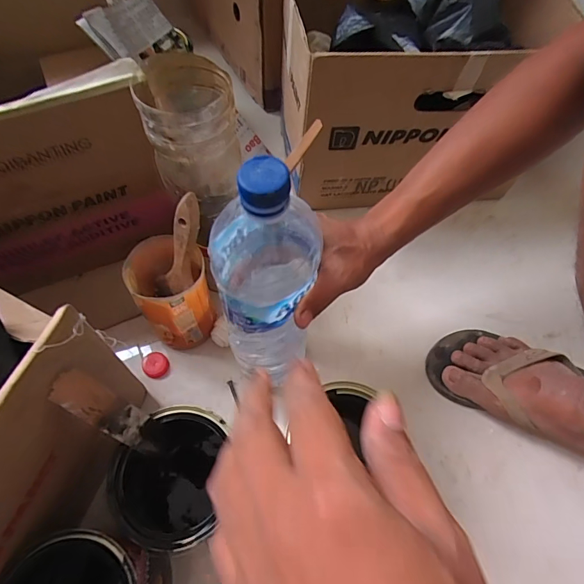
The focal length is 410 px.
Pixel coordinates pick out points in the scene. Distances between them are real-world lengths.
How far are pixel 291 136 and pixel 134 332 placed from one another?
13.32 inches

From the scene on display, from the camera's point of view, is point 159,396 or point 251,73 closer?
point 159,396

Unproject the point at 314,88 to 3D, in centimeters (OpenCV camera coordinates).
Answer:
(2.5, -22.3, 44.7)

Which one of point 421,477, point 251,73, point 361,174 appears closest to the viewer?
point 421,477

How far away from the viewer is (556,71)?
329 millimetres

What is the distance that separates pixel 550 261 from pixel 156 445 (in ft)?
2.00

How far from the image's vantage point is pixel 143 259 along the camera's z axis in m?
0.45

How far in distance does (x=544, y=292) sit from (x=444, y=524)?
556 mm

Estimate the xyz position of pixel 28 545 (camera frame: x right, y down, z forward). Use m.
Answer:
(-0.199, 0.191, 0.307)

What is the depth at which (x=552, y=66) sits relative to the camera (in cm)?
33.0

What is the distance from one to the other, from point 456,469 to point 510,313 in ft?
0.78

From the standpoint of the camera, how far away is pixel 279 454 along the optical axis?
0.16 m

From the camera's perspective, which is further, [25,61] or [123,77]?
[25,61]

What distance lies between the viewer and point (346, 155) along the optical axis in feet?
1.78

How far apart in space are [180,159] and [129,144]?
9.4 centimetres

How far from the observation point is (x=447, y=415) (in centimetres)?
49.3

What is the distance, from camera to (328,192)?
1.977 ft

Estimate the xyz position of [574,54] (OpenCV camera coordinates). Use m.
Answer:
(0.222, -0.187, 0.320)

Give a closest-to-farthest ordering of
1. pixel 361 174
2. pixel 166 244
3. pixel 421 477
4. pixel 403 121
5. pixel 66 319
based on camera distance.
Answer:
pixel 421 477
pixel 66 319
pixel 166 244
pixel 403 121
pixel 361 174

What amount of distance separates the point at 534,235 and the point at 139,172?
1.939 feet

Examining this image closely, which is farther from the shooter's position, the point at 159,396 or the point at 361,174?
the point at 361,174

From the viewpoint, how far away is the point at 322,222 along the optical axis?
0.36 m

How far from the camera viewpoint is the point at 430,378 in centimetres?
50.8
